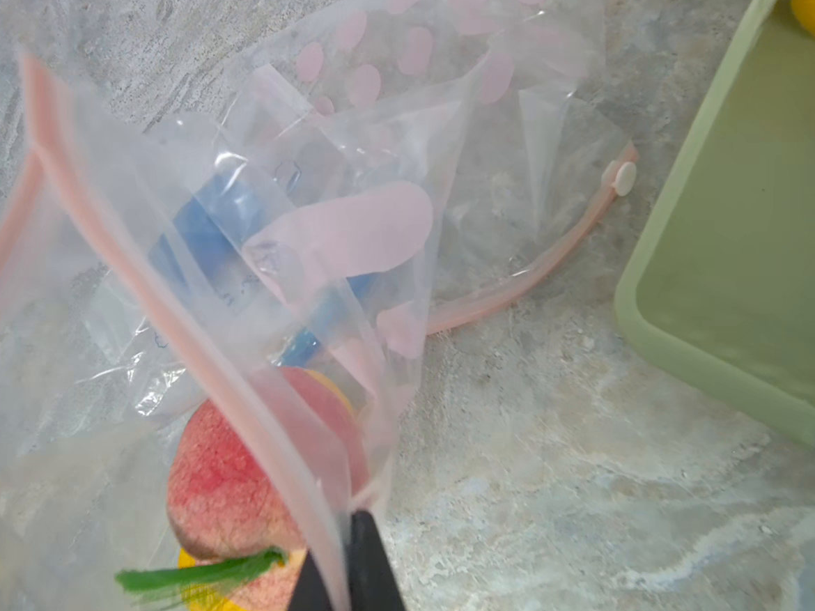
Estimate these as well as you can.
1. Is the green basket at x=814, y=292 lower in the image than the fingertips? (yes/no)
No
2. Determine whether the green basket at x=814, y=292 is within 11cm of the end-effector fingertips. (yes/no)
No
